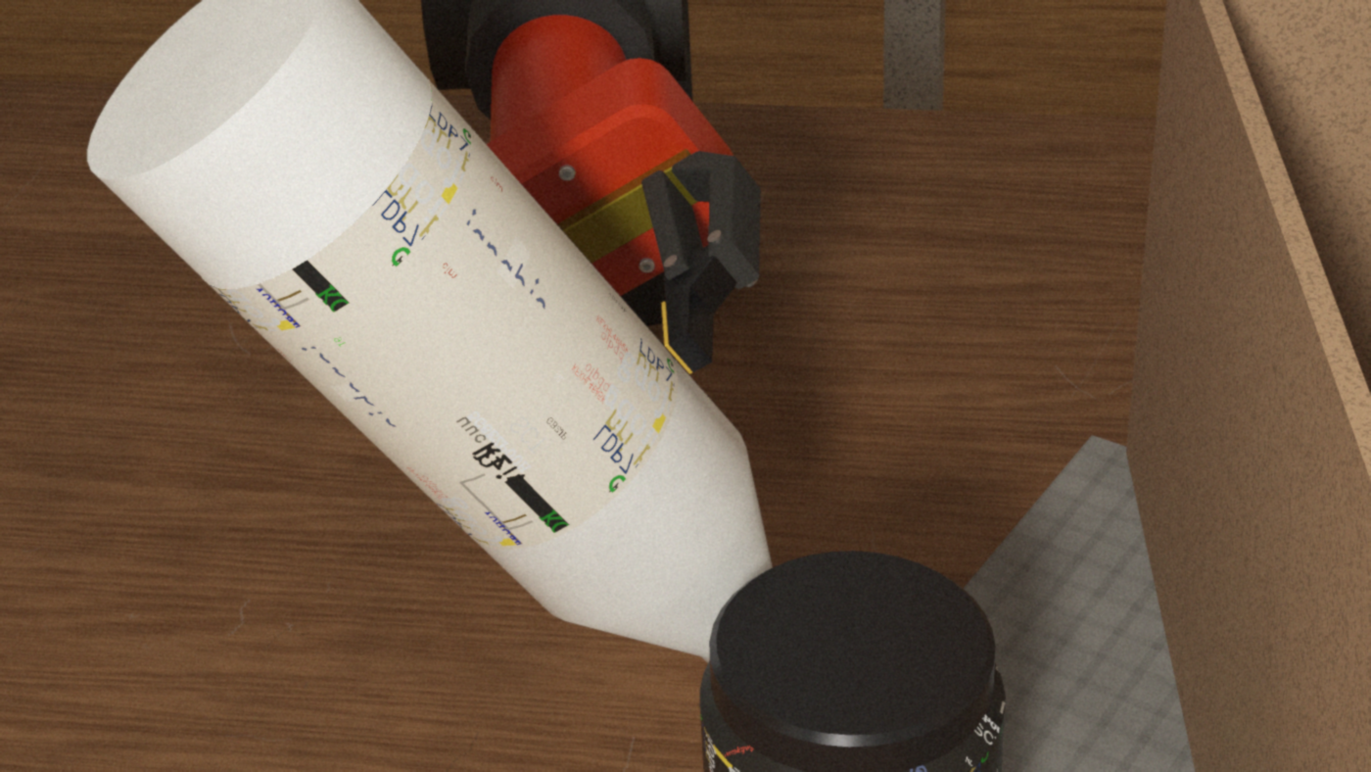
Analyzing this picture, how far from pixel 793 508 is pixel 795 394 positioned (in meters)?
0.07

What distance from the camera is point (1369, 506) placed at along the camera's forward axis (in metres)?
0.50

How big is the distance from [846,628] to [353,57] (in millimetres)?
198

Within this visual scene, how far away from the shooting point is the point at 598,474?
1.920ft

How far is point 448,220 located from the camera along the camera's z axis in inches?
21.40

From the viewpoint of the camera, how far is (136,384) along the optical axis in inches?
36.68

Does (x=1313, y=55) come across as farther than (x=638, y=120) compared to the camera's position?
Yes

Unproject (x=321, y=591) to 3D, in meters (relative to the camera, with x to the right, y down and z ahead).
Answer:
(-0.135, 0.076, 0.818)

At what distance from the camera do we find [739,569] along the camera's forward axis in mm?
629

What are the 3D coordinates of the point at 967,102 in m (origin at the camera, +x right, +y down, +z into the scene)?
(0.338, -0.340, 2.654)

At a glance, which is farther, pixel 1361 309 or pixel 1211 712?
pixel 1361 309

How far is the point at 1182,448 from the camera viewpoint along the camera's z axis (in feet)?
2.42

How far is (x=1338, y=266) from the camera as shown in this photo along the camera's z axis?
80.2cm

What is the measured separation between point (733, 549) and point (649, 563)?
1.16 inches

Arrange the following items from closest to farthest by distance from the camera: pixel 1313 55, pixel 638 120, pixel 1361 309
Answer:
pixel 638 120 < pixel 1313 55 < pixel 1361 309

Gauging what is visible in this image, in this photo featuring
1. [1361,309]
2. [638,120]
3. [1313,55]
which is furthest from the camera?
[1361,309]

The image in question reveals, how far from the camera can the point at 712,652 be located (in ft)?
1.92

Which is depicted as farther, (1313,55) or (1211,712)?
(1313,55)

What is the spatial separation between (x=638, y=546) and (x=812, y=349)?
1.122ft

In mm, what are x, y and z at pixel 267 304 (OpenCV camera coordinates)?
(-103, -20, 544)

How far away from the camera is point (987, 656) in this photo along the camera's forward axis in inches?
22.73

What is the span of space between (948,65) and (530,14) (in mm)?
2028

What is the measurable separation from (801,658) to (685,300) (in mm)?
109
